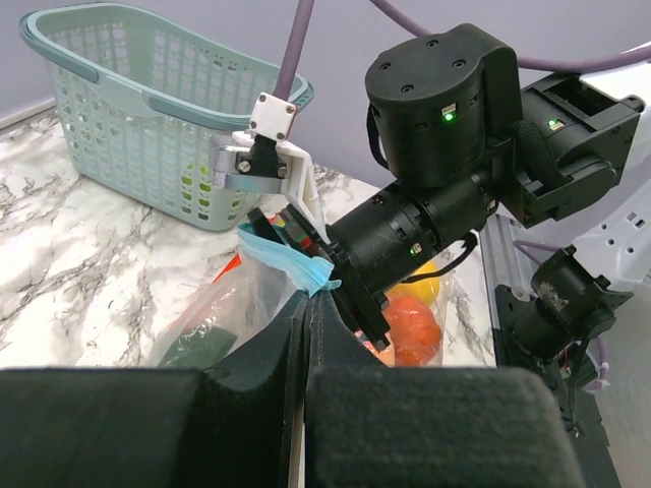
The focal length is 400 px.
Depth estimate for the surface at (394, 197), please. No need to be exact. Somewhere near 0.24 m.
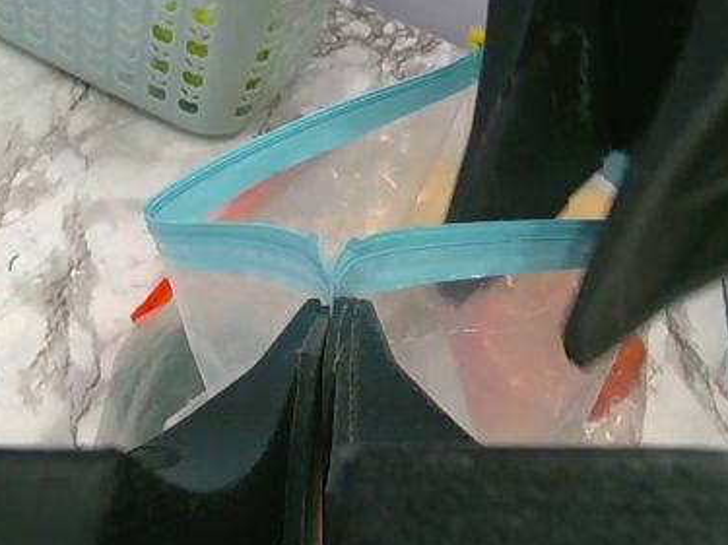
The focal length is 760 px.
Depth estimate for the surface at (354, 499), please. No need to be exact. Somewhere near 0.03 m.
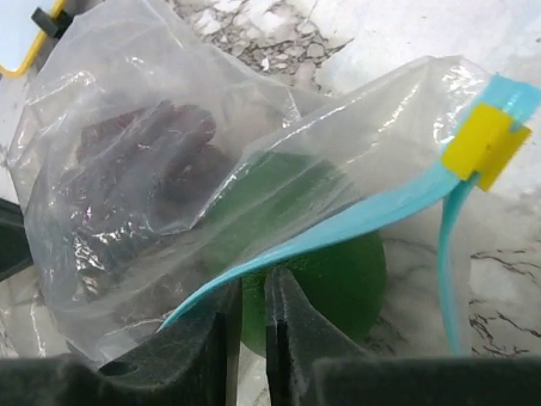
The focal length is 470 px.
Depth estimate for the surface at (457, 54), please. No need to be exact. Somewhere near 0.20 m.
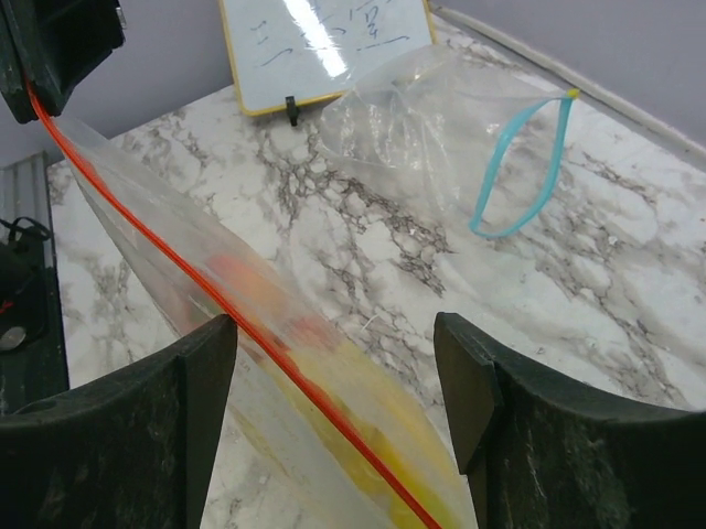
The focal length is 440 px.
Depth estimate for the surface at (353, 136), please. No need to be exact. Somewhere near 0.48 m.
